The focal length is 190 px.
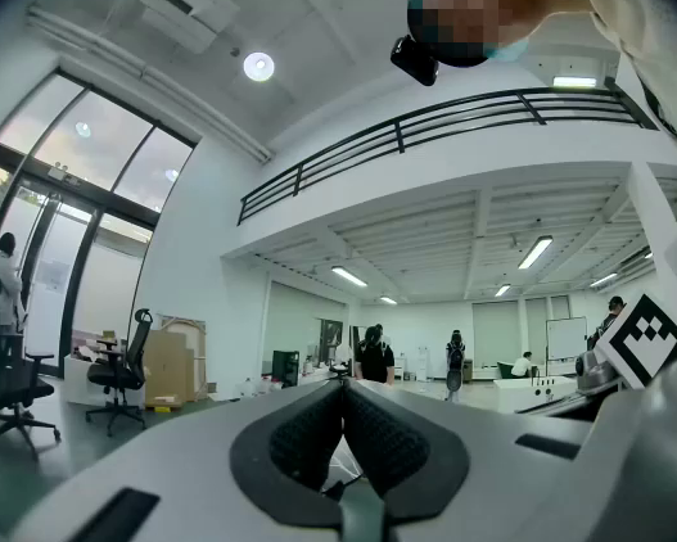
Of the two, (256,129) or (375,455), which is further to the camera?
(256,129)

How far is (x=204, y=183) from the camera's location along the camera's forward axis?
3092mm

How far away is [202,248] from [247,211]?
1085mm

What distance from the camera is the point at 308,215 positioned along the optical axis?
7.257 ft

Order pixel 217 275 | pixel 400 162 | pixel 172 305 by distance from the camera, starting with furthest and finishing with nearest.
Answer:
pixel 217 275, pixel 172 305, pixel 400 162

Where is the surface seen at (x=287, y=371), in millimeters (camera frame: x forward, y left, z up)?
(3632, 1078, -2070)

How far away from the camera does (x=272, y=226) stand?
257.0 cm

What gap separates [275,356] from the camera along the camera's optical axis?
379.2 centimetres

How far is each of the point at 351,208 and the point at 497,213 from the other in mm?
1905

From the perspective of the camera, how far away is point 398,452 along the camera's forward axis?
0.175 feet

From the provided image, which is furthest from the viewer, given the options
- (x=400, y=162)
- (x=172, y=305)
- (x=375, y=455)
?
(x=172, y=305)

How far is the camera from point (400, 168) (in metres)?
1.684

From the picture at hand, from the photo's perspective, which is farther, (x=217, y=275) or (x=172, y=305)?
(x=217, y=275)

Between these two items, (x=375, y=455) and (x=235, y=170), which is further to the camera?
(x=235, y=170)

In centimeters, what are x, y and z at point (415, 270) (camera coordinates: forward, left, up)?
(420.4, -173.7, 3.1)

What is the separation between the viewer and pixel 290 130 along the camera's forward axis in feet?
11.841

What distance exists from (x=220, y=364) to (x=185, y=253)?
2.003 m

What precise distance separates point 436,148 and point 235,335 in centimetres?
408.6

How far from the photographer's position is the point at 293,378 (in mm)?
3716

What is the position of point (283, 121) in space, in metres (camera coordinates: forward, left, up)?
(3.444, 1.134, 3.087)

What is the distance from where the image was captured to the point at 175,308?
2.501m

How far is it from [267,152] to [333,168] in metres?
2.410

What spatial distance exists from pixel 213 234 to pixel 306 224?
207.4 centimetres
